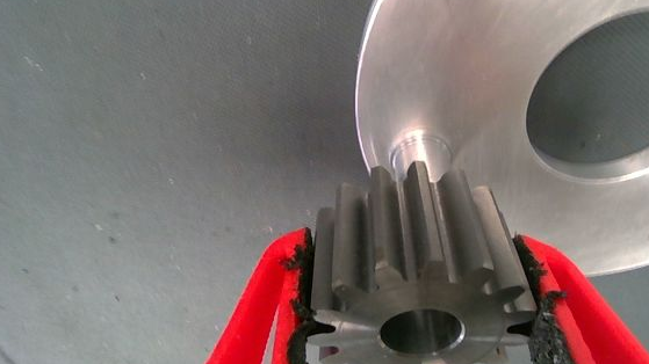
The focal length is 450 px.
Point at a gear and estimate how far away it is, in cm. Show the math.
Location: (423, 297)
Opposite edges: (314, 270), (526, 281)
Size in pixels = √((526 − 314)² + (281 − 270)²) = 212 px
Real size ≈ 3.6 cm
Depth = focal length × real size / size in pixels = 450 × 3.6 / 212 = 7.6 cm
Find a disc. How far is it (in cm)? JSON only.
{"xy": [549, 30], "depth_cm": 10.4}
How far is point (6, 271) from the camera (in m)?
0.156
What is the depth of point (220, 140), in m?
0.126
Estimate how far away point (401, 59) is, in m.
0.107
